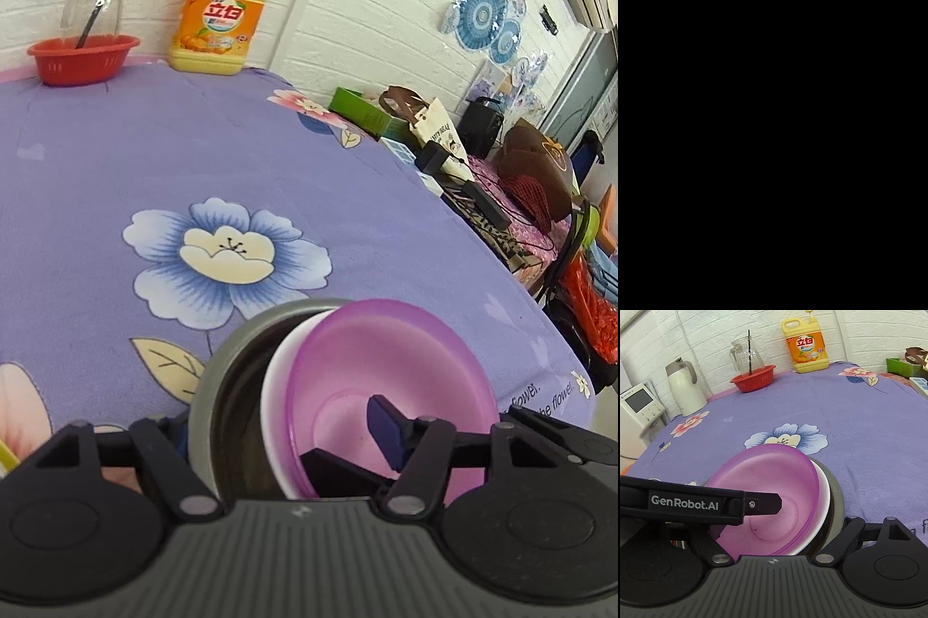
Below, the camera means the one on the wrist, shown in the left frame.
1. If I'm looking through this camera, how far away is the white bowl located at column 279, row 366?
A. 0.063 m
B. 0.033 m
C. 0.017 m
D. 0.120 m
D
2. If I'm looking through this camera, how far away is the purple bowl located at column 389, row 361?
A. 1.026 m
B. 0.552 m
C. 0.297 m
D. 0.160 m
D
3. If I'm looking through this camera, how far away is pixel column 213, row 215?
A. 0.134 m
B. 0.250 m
B
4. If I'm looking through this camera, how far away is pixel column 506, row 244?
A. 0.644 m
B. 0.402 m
A
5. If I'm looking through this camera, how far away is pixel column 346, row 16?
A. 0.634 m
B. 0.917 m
A
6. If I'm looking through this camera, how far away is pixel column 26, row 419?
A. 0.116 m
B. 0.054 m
A
